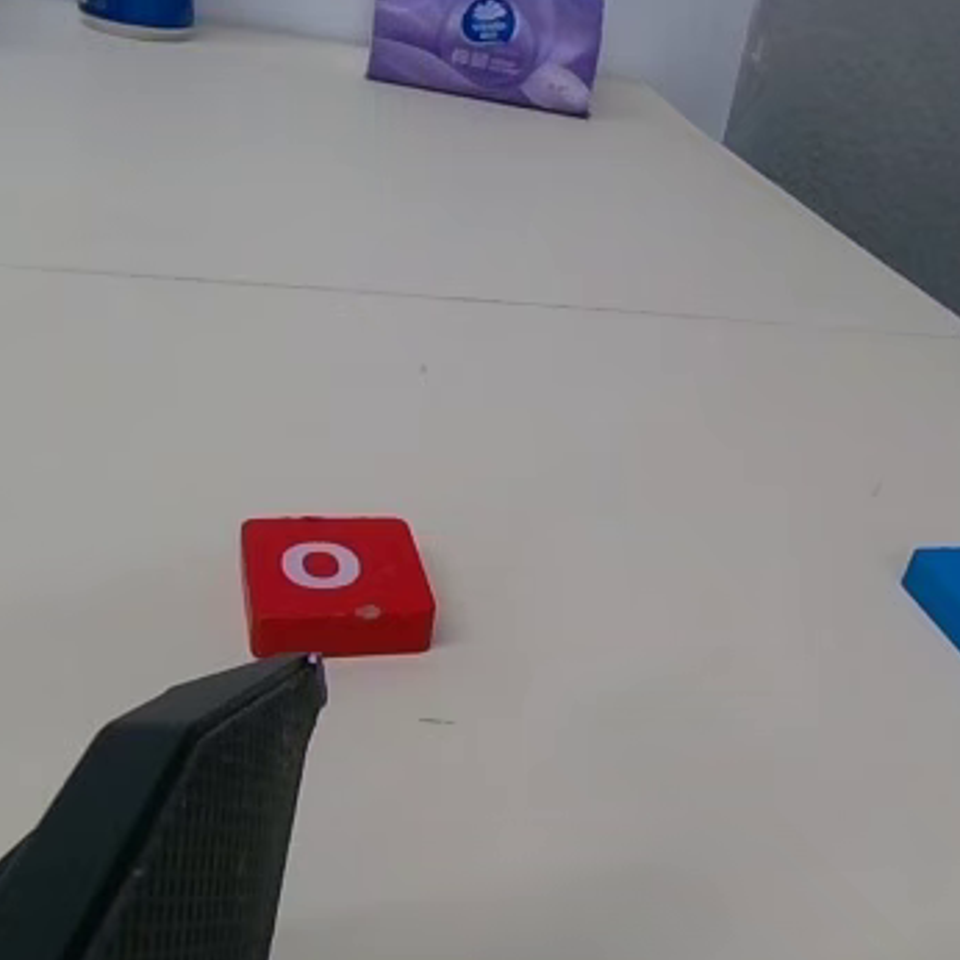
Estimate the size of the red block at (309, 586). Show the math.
True size ≈ 3.4 cm
Opposite edges: (245, 586), (428, 586)
Apparent size = 428 - 245 = 183 px
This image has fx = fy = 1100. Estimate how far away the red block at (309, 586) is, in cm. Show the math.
Depth = focal length · true size / apparent size = 1100 · 3.4 / 183 = 20.4 cm
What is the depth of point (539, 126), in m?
0.599
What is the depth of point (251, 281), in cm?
33.8
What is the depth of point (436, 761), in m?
0.184
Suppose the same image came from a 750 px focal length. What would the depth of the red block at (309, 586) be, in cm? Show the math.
Depth = focal length · true size / apparent size = 750 · 3.4 / 183 = 13.9 cm
